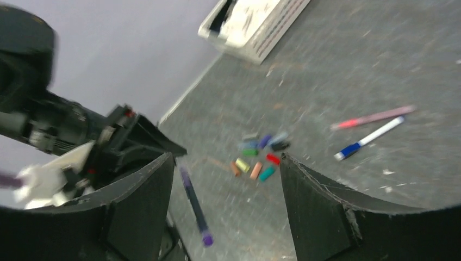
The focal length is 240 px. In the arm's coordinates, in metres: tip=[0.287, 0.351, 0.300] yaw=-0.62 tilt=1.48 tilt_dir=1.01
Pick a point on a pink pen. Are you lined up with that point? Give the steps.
Pink pen: pixel (356, 122)
Where the gripper would land, going straight down: (322, 229)
Gap right in the picture ≈ 0.090 m
Gap up in the picture ≈ 0.156 m
Picture right, in the arm's axes = (cos(yaw), sin(yaw)) = (cos(-0.62), sin(-0.62)) = (0.814, -0.581)
Picture up, in the arm's axes = (-sin(yaw), cos(yaw)) = (0.581, 0.814)
Move = gap right · picture right + gap up · picture up = 0.090 · (0.814, -0.581) + 0.156 · (0.581, 0.814) = (0.164, 0.075) m
Target = tip + move = (0.287, 0.351) + (0.164, 0.075) = (0.451, 0.426) m
Distance to move = √(0.164² + 0.075²) = 0.180 m
Lined up (within 0.02 m)? 0.180 ≥ 0.02, so no
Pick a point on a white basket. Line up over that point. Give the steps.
White basket: pixel (255, 50)
Where the gripper would land, going straight down: (322, 229)
Gap right in the picture ≈ -0.057 m
Gap up in the picture ≈ 0.381 m
Picture right, in the arm's axes = (cos(yaw), sin(yaw)) = (cos(-0.62), sin(-0.62)) = (0.814, -0.581)
Picture up, in the arm's axes = (-sin(yaw), cos(yaw)) = (0.581, 0.814)
Move = gap right · picture right + gap up · picture up = -0.057 · (0.814, -0.581) + 0.381 · (0.581, 0.814) = (0.175, 0.343) m
Target = tip + move = (0.287, 0.351) + (0.175, 0.343) = (0.462, 0.694) m
Distance to move = √(0.175² + 0.343²) = 0.385 m
Lined up to begin with (within 0.02 m)? 0.385 ≥ 0.02, so no
